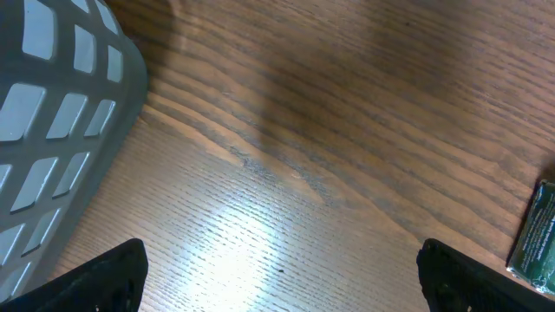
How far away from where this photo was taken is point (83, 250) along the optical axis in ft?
0.71

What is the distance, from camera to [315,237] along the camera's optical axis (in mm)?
196

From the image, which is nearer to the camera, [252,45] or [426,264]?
[426,264]

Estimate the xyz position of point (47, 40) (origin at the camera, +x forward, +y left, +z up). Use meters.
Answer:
(0.103, 0.086, 0.043)

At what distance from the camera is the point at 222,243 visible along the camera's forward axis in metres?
0.20

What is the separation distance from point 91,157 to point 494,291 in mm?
199

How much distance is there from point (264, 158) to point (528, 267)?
179 millimetres

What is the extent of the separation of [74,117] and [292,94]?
12.4cm

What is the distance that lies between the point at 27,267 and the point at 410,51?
27.8 centimetres

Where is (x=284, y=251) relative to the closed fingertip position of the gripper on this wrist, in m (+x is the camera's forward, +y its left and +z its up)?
(0.103, -0.003, -0.033)

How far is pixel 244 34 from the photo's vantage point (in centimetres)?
19.4

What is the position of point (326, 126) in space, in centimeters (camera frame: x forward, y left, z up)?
(19.1, -3.1, 2.0)

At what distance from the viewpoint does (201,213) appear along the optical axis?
203 mm

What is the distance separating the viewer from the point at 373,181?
190 mm

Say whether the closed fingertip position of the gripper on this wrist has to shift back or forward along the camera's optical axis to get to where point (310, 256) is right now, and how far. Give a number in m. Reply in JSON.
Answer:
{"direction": "forward", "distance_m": 0.101}

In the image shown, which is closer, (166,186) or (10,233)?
(10,233)

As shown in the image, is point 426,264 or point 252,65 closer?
point 426,264

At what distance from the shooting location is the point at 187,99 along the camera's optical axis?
7.89 inches

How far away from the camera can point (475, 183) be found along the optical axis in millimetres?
183

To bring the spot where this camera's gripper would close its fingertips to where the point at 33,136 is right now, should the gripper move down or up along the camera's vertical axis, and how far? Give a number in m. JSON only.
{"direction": "up", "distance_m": 0.042}

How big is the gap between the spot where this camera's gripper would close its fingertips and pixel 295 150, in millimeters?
107

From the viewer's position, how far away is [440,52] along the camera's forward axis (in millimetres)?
181

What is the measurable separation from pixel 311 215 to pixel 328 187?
0.074 feet

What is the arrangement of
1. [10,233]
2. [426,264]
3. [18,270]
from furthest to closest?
1. [18,270]
2. [10,233]
3. [426,264]

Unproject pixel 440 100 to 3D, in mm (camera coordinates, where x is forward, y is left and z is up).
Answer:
(183, -105, 37)

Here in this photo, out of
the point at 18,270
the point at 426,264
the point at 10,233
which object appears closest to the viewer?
the point at 426,264
